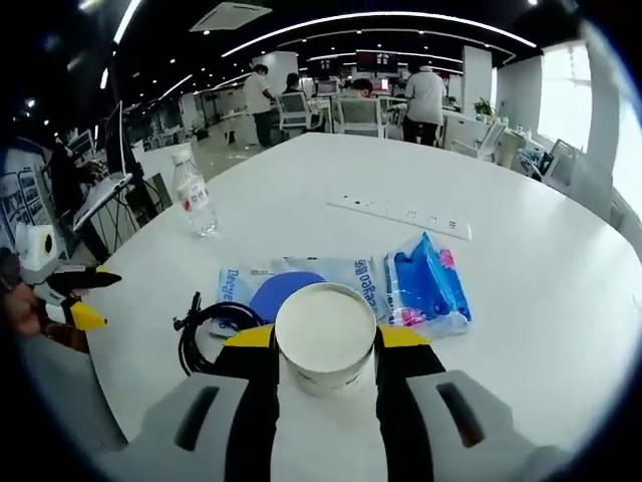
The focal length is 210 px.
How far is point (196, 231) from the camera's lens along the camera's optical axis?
37.8 centimetres

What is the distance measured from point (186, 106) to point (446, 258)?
245.97 inches

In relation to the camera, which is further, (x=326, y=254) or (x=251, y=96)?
(x=251, y=96)

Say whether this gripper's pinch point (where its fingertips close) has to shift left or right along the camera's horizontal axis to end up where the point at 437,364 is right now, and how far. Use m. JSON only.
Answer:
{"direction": "right", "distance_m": 0.035}

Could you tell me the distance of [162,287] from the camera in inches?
10.92

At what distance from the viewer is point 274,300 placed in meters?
0.246

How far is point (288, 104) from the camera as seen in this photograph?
241.5 centimetres

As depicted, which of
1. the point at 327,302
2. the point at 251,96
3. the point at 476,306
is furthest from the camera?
the point at 251,96

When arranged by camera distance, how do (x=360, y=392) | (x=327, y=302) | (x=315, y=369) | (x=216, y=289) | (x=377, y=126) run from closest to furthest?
(x=315, y=369) < (x=327, y=302) < (x=360, y=392) < (x=216, y=289) < (x=377, y=126)

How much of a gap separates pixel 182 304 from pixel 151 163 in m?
2.050

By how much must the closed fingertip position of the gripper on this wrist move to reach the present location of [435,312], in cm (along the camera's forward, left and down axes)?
(7.0, -10.9, 2.6)

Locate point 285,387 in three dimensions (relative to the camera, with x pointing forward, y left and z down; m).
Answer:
(0.173, 0.040, 0.151)

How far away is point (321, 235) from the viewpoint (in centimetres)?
35.5

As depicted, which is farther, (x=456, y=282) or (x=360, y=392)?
(x=456, y=282)

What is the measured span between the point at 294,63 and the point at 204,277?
5.840 m

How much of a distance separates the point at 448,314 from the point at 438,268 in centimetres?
6.3

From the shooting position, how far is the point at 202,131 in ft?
14.370

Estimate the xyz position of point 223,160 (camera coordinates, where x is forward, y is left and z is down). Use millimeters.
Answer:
(3342, 1833, -1395)

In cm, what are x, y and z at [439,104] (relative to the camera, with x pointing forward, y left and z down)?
(167.7, -121.7, -140.1)

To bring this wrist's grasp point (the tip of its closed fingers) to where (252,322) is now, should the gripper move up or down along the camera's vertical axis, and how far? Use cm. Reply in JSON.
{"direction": "down", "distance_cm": 3.9}

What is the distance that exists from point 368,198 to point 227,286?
0.324m

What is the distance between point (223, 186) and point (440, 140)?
2692mm

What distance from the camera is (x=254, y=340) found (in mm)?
89

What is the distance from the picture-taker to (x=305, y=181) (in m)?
0.526

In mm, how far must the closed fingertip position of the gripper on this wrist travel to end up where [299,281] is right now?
145

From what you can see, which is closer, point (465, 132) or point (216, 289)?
point (216, 289)

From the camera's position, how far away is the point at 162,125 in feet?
11.579
